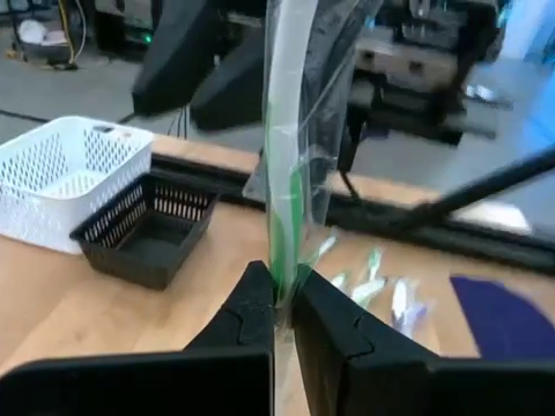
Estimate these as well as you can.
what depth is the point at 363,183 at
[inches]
25.0 inches
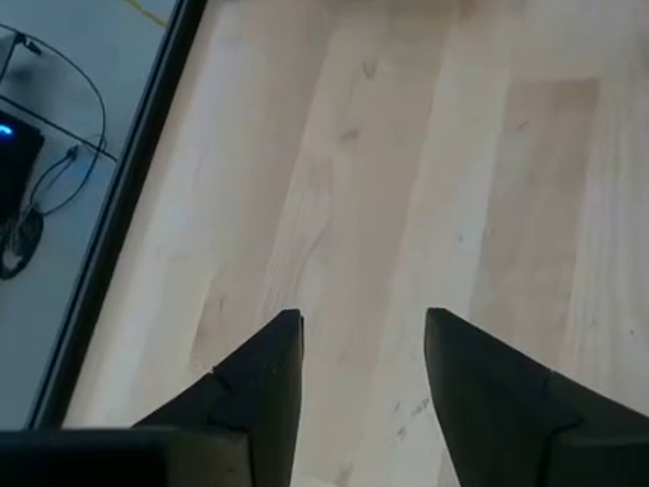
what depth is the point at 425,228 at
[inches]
11.5 inches
